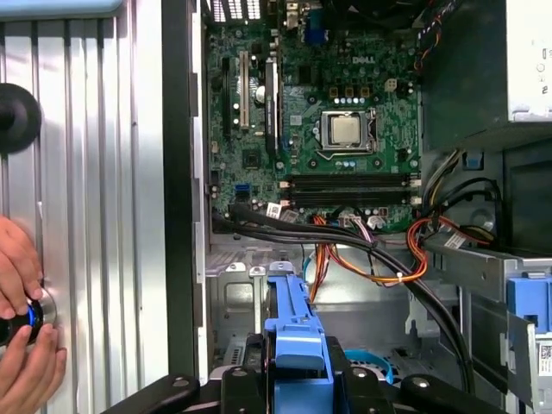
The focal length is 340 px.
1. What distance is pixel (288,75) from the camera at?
39.7 cm
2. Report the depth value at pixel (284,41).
39.5 cm
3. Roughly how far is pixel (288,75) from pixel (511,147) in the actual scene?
26.7 cm
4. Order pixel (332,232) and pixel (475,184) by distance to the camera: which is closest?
pixel (332,232)
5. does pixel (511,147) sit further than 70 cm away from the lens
no
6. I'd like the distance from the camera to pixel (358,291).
41.6 cm
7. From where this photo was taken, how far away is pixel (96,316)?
41.4 cm
